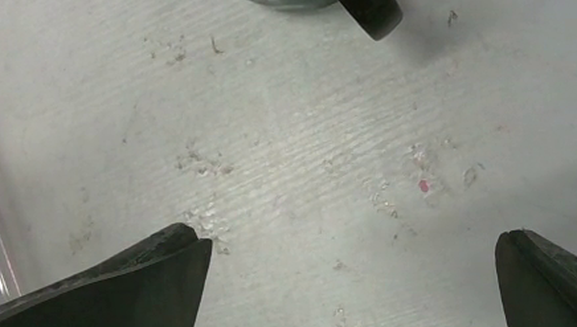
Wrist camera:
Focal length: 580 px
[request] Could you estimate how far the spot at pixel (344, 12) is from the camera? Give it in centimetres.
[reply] 26.1
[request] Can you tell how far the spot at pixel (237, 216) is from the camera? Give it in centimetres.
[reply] 27.7
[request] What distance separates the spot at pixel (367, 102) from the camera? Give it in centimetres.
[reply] 25.8
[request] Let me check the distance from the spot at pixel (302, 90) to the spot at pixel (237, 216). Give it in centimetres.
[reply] 6.7
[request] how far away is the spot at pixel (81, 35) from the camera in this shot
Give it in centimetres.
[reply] 30.4
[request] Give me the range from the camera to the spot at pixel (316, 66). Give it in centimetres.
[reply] 26.5
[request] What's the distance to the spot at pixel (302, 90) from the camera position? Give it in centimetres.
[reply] 26.8
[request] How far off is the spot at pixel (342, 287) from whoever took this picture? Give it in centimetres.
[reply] 26.1
